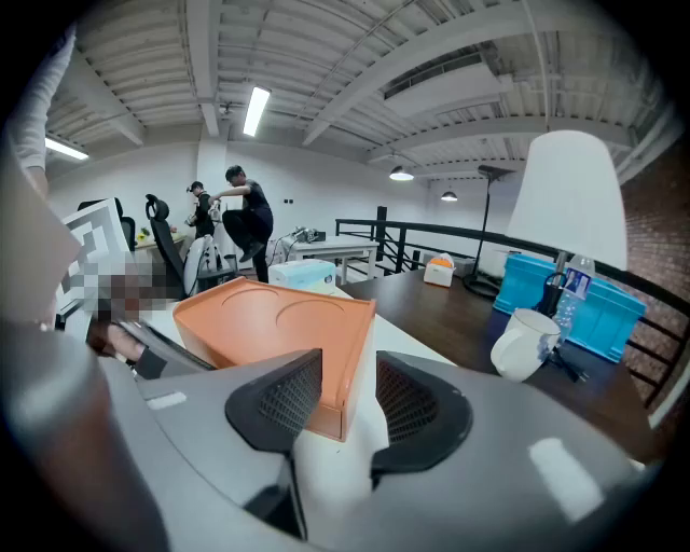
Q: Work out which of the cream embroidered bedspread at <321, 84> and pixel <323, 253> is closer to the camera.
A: No cream embroidered bedspread in view, so I can't say.
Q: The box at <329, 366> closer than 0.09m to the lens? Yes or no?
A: no
